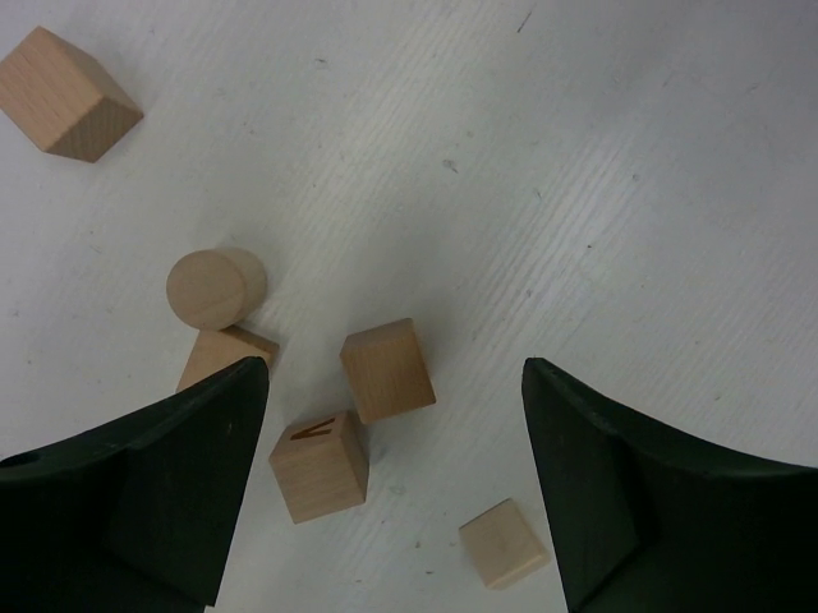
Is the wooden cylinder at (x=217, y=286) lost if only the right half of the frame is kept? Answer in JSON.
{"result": "yes"}
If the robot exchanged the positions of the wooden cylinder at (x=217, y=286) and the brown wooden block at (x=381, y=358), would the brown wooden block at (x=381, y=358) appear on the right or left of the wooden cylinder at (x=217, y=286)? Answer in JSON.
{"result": "left"}
